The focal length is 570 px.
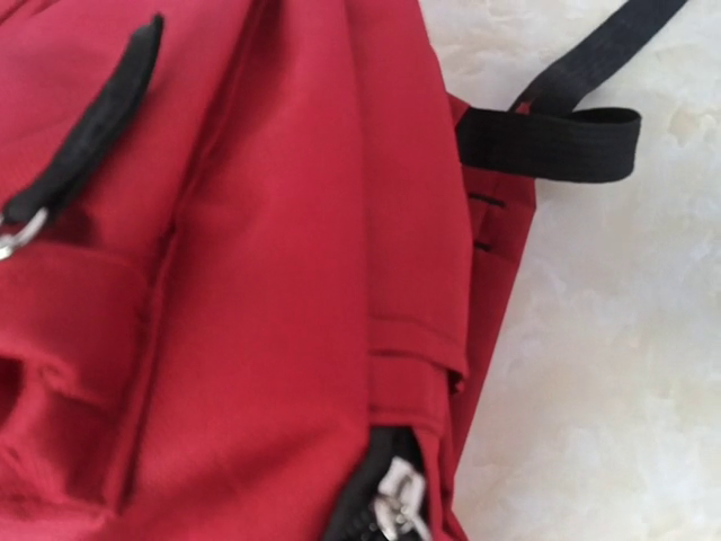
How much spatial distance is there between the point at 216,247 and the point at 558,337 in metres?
0.177

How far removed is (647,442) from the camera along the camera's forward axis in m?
0.244

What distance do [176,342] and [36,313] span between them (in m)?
0.031

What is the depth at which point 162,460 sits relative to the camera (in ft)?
0.382

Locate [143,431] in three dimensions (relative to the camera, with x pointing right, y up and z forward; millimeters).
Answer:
(-46, -35, 119)

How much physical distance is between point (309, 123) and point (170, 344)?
0.066 meters

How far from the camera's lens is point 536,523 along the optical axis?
242 millimetres

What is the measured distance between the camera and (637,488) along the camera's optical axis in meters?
0.241

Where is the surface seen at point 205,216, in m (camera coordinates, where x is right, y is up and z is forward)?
(-0.037, 0.013, 0.141)

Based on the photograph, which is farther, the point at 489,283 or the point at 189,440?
the point at 489,283

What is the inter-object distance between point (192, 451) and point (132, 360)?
0.083 feet

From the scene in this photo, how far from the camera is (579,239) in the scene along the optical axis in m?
0.262

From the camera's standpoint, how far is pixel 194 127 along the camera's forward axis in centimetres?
14.4

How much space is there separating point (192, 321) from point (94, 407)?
0.029 meters

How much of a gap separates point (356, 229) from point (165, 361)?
0.183ft

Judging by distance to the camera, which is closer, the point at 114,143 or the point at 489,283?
the point at 114,143

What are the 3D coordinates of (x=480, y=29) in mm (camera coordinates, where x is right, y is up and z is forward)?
(65, 125, 282)

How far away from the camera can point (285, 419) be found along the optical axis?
0.121 meters

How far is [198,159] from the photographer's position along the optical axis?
14.7 cm

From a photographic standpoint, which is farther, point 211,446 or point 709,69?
point 709,69

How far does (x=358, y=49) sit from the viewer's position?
167 millimetres
